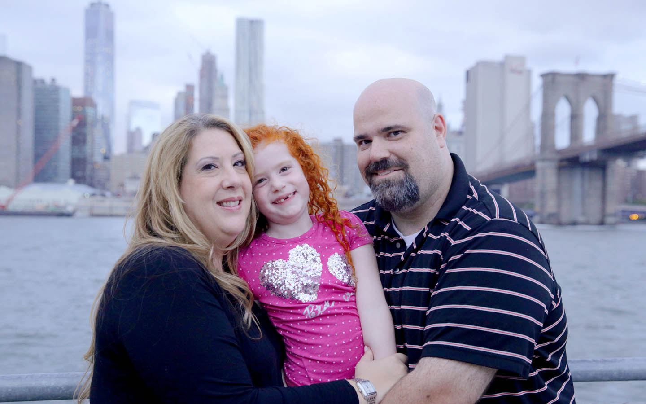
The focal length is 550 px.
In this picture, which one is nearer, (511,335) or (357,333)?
(511,335)

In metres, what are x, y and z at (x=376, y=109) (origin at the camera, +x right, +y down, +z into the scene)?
(0.15, -0.26, 1.57)

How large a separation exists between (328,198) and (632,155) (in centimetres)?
2987

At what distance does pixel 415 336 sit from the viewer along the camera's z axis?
1.39 meters

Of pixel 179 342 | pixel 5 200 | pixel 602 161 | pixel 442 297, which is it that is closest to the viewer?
pixel 179 342

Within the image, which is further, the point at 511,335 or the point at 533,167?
the point at 533,167

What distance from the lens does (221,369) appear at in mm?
1066

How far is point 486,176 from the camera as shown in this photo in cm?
2800

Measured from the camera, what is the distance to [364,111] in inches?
62.9

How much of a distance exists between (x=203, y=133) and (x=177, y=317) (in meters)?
0.48

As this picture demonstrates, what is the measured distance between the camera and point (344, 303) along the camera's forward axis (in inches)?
58.9

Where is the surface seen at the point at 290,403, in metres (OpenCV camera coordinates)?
(-0.06, 0.40, 1.11)

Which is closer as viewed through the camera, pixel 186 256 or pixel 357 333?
pixel 186 256

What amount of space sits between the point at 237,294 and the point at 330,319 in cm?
31

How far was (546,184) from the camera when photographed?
29.4 m

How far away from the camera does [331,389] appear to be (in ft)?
3.85

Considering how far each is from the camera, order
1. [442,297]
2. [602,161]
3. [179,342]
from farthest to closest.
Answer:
[602,161] → [442,297] → [179,342]

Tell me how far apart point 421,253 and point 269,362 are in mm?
463

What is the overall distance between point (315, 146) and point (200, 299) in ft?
2.55

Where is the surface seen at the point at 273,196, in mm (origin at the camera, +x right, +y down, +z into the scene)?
(-139, -14, 1556)

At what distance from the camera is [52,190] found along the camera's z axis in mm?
56625

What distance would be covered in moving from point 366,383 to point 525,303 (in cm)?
39

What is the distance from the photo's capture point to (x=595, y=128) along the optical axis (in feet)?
115
